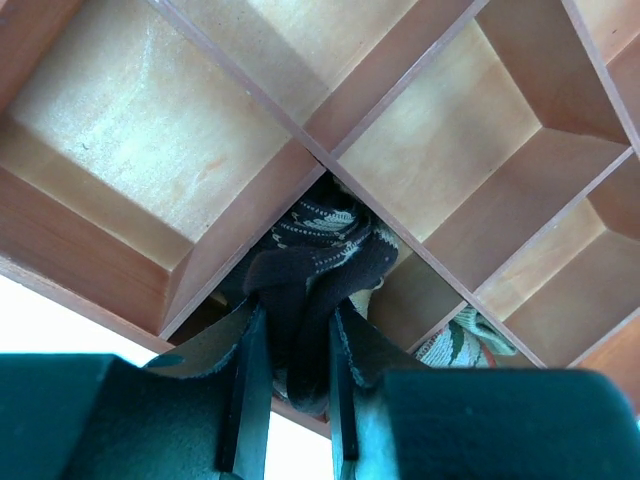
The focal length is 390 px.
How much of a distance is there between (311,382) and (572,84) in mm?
144

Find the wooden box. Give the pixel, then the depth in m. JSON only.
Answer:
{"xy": [90, 265], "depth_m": 0.138}

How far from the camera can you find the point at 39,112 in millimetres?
138

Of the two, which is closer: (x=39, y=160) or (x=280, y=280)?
(x=280, y=280)

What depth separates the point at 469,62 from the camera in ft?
0.539

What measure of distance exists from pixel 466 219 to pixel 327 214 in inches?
3.41

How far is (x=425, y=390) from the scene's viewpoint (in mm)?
33

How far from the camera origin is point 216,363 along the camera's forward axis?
0.237 feet

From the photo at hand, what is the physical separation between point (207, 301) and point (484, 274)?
0.121m

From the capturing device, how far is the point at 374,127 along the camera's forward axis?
0.548ft

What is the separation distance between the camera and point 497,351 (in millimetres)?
197

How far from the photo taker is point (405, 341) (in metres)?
0.165

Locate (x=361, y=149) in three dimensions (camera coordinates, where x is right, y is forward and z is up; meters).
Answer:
(0.019, 0.170, 0.040)

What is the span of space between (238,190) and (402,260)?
86 millimetres

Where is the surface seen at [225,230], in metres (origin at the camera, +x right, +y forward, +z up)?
(-0.036, 0.151, 0.005)

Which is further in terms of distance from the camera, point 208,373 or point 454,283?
point 454,283

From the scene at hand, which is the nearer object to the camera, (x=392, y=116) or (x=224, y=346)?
(x=224, y=346)

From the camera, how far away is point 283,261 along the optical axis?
4.87 inches
